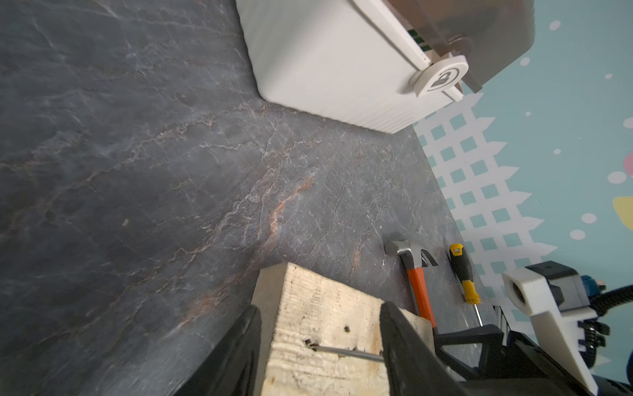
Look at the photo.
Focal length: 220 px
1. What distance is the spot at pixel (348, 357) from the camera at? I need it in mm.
156
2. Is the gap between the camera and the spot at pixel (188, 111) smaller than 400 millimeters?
yes
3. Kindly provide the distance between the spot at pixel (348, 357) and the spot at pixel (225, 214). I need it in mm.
133
